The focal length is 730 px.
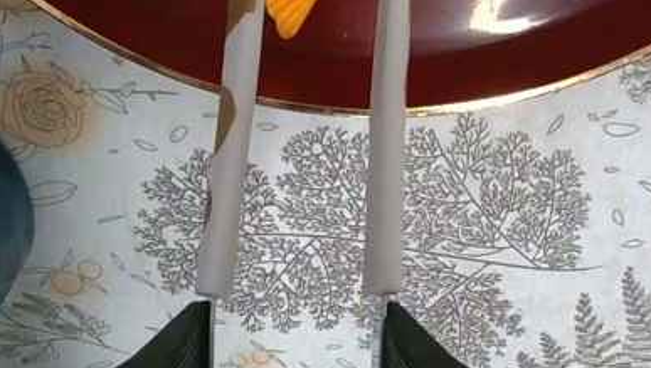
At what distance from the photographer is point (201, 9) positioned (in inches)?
8.47

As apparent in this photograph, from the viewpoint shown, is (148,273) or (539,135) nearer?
(539,135)

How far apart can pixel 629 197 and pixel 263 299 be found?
13.2cm

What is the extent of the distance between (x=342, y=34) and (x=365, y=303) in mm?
100

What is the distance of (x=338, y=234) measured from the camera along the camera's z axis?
251 mm

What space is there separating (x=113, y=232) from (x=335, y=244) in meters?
0.078

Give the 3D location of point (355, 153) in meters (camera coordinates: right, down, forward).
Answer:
(0.010, -0.010, 0.239)

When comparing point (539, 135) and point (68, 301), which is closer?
point (539, 135)

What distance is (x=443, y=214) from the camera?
0.247 meters

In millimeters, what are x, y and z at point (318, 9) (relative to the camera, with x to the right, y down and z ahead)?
(-2, -51, 213)

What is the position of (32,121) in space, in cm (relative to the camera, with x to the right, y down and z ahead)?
(-9.7, -2.0, 23.7)

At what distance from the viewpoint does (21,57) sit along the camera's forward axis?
0.749 ft

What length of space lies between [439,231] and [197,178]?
0.085 metres

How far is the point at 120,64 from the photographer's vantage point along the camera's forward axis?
228 mm

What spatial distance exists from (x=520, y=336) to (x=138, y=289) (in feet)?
0.467

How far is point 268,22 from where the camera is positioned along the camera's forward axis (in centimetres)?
21.7

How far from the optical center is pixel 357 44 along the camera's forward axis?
218mm

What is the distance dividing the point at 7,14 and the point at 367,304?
0.507 ft

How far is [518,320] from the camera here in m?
0.264

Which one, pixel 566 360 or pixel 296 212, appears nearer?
pixel 296 212

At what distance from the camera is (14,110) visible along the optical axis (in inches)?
9.27
